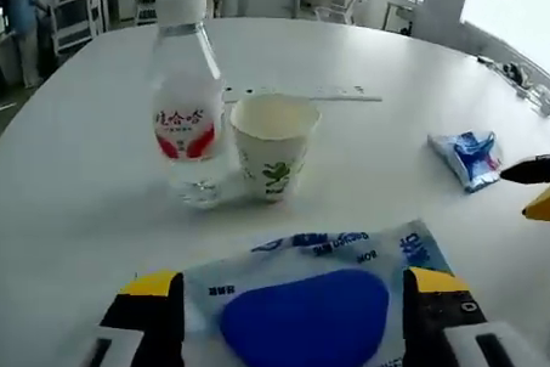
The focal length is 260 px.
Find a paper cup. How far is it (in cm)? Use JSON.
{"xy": [273, 146], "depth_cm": 18.3}
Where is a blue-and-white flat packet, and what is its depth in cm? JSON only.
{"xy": [304, 328], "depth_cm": 13.4}
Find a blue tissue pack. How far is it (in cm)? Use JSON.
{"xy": [466, 158], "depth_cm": 30.0}
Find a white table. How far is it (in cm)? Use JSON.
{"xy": [406, 67], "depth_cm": 60.6}
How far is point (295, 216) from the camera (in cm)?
23.0
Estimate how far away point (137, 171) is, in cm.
24.0
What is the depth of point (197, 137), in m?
0.165
